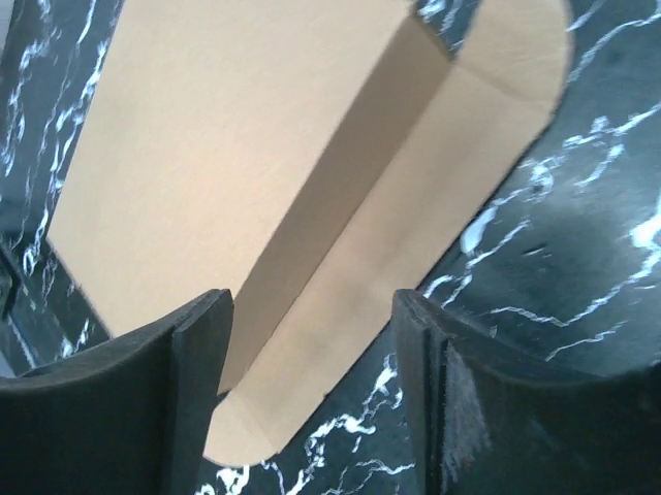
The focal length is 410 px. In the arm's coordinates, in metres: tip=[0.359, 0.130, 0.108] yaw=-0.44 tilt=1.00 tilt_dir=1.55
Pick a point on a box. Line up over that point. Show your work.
Box: at (362, 221)
Spot straight below the gripper: (403, 280)
Offset right in the image ≈ -0.025 m
Offset up in the image ≈ 0.035 m
Image right, in the arm's axes = (cos(yaw), sin(yaw)) = (cos(-0.44), sin(-0.44)) = (0.905, -0.426)
Image up, in the arm's axes = (-sin(yaw), cos(yaw)) = (0.426, 0.905)
Move = offset right · image right + offset up · image up = -0.025 · (0.905, -0.426) + 0.035 · (0.426, 0.905) = (-0.008, 0.042) m
Target = tip + move = (0.359, 0.130) + (-0.008, 0.042) = (0.351, 0.172) m
Length of the move = √((-0.008)² + 0.042²) = 0.043 m
Lined up already (within 0.02 m)? 0.043 ≥ 0.02, so no
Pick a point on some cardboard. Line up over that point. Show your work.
Cardboard: at (246, 123)
Spot straight below the gripper: (403, 280)
Offset right in the image ≈ -0.058 m
Offset up in the image ≈ 0.081 m
Image right, in the arm's axes = (cos(yaw), sin(yaw)) = (cos(-0.44), sin(-0.44)) = (0.905, -0.426)
Image up, in the arm's axes = (-sin(yaw), cos(yaw)) = (0.426, 0.905)
Move = offset right · image right + offset up · image up = -0.058 · (0.905, -0.426) + 0.081 · (0.426, 0.905) = (-0.018, 0.098) m
Target = tip + move = (0.359, 0.130) + (-0.018, 0.098) = (0.341, 0.228) m
Length of the move = √((-0.018)² + 0.098²) = 0.100 m
Lined up already (within 0.02 m)? 0.100 ≥ 0.02, so no
